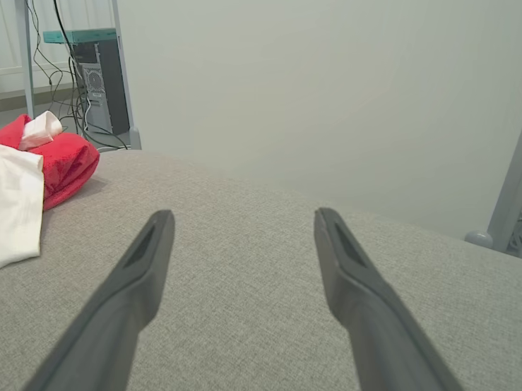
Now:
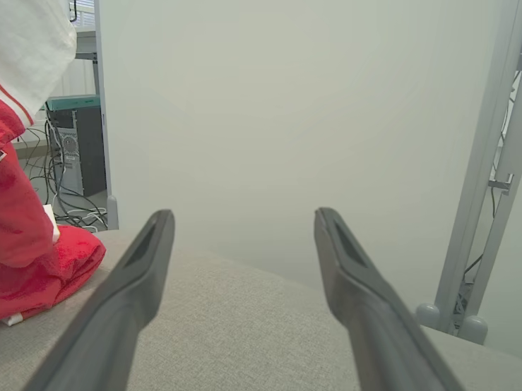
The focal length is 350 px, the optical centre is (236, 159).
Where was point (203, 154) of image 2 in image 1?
[223, 75]
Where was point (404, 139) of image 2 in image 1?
[462, 35]
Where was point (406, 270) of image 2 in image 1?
[453, 196]
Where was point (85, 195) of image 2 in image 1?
[115, 133]
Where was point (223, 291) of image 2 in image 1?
[232, 204]
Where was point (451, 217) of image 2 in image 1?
[515, 130]
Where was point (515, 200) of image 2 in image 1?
out of view
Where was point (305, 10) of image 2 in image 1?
out of view
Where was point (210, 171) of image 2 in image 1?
[231, 93]
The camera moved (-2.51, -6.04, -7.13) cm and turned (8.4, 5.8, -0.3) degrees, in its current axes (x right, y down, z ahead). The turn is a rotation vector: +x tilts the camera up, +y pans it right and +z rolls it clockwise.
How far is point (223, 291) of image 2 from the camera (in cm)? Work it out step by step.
In image 1: (232, 204)
Lens distortion: small
Without the rotation = (232, 204) rotated by (-8.4, -5.8, 0.3) degrees = (195, 258)
Shift in y = 258 − 291 = -33 px
Pixels from centre = 258 − 159 = 99 px
Depth = (focal length × move down − pixels from centre × move ahead) / shift = (350 × (-6.04) − 99 × (-7.13)) / (-33) = (-2114 − (-705.87)) / (-33) = -1408.13 / (-33) = 42.7 cm
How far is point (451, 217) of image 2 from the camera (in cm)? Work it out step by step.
In image 1: (515, 130)
Lens distortion: too large to triangulate
Estimated depth ≈ 56.1 cm
